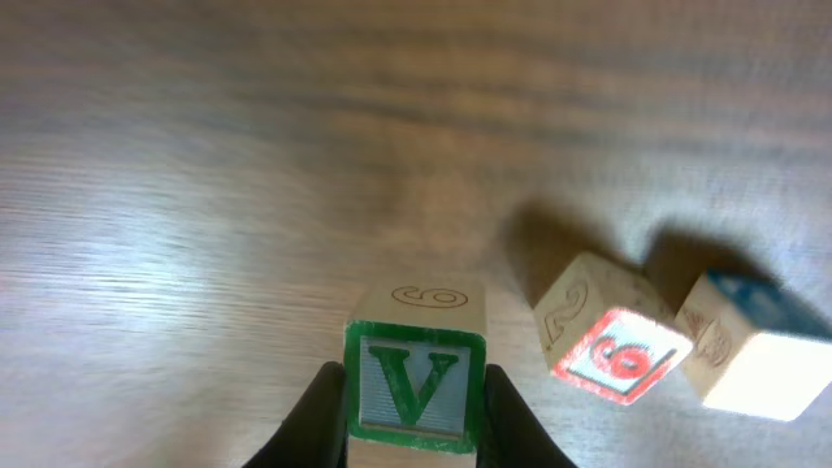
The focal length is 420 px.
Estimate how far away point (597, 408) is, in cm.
17.4
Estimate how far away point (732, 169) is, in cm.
12.4
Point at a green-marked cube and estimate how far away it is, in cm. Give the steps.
Position in the image: (414, 349)
Opposite edges: (345, 359), (484, 368)
Apparent size = sqrt((484 - 345)**2 + (368 - 359)**2) = 139 px
Actual size ~ 2.9 cm
Depth = focal length * actual size / apparent size = 420 * 2.9 / 139 = 8.8 cm
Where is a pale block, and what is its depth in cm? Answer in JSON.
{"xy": [614, 343], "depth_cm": 12.1}
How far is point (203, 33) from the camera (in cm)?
11.9
